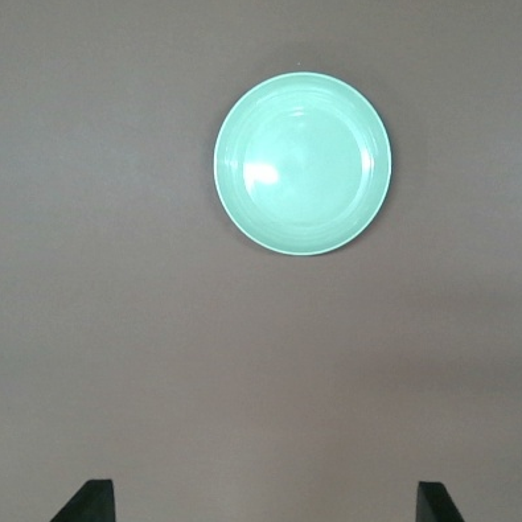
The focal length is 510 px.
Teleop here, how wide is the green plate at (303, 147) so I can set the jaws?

Side to side, the width of the green plate at (303, 147) is about 19.8 cm.

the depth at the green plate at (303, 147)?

The camera sees the green plate at (303, 147) at a depth of 59.3 cm.

